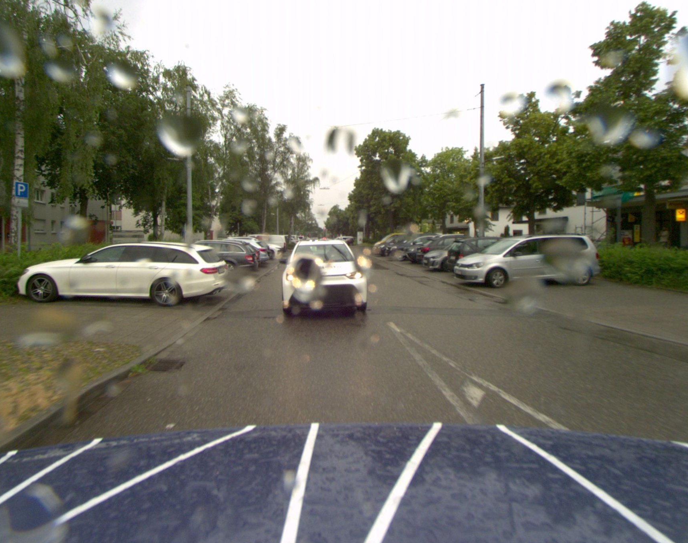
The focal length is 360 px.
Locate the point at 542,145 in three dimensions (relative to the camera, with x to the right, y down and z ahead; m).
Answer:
(12.80, -8.29, 24.15)

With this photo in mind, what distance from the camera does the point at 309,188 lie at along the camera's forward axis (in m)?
54.2

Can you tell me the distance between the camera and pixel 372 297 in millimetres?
10069

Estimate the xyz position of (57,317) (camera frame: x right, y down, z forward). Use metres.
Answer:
(-5.98, 0.96, 7.15)

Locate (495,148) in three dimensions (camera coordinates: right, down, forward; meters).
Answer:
(10.28, -8.56, 25.38)

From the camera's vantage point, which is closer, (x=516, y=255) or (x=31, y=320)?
(x=31, y=320)

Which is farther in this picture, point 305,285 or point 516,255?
point 516,255

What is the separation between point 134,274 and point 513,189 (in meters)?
22.8

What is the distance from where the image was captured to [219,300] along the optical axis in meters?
9.75

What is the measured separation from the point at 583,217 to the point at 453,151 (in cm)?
1417

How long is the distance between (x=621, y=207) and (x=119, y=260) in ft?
83.8

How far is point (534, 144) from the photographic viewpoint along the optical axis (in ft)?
74.0

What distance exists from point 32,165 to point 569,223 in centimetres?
4103

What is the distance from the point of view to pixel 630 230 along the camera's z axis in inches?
1020

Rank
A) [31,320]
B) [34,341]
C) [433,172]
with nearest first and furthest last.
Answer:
[34,341] → [31,320] → [433,172]

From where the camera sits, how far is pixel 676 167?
15.8 m

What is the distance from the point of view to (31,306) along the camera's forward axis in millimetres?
8069

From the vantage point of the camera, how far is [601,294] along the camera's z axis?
11.0m

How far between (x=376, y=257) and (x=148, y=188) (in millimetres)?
19476

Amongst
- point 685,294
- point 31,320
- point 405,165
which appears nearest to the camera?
point 31,320

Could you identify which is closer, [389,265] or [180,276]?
[180,276]

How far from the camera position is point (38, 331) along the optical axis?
6.02 m

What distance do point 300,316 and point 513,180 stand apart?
21178mm
